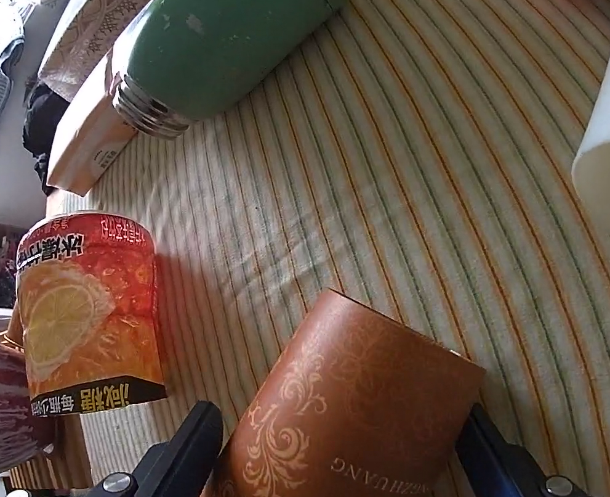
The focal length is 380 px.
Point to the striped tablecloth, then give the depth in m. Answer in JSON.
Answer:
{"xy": [427, 175], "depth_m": 0.135}

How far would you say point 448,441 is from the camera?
0.281ft

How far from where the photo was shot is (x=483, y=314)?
0.114 metres

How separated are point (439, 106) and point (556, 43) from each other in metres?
0.060

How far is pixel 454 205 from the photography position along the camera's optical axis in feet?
0.416

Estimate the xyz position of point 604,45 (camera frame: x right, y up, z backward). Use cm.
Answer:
(11.5, 8.9, -10.1)

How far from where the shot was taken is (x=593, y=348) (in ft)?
0.297

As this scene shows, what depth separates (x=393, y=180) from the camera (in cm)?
14.2

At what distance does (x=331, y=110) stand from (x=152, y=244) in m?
0.118

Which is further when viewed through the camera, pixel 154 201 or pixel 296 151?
pixel 154 201

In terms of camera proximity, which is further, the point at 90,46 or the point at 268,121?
the point at 90,46

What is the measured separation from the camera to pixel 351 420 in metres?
0.079

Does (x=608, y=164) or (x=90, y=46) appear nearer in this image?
(x=608, y=164)

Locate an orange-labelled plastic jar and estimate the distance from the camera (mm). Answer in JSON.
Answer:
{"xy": [88, 316], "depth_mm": 149}

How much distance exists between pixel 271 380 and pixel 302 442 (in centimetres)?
2.2

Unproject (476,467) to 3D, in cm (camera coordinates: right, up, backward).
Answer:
(4.7, -5.8, -8.3)

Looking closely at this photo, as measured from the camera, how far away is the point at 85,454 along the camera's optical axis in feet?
0.980

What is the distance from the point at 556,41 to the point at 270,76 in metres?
0.143

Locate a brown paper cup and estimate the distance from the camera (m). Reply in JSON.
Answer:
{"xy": [335, 452], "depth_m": 0.077}

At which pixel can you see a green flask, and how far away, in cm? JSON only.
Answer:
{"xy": [231, 27], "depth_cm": 14.4}

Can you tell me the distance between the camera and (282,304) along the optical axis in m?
0.159
